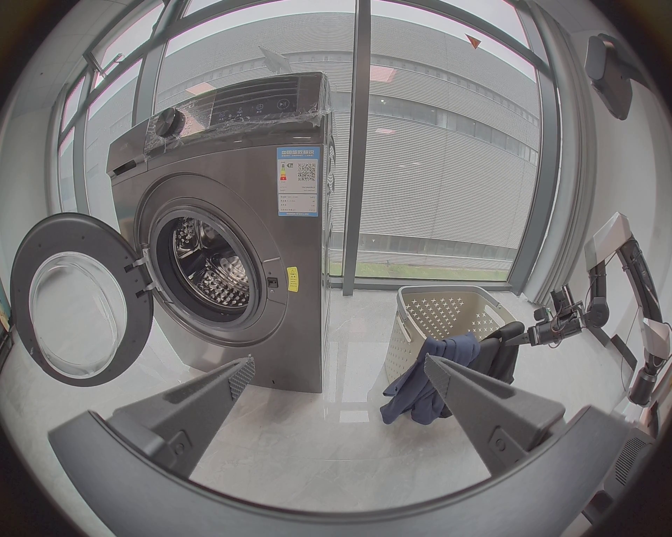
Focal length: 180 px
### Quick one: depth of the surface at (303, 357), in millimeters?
About 457 millimeters

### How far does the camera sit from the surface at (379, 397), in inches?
About 22.0 inches

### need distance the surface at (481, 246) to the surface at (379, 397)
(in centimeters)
About 127.9 centimeters

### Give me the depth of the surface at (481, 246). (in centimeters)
About 114.5 centimeters

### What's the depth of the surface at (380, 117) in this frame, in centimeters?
About 81.0 centimeters

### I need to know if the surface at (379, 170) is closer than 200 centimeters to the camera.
Yes

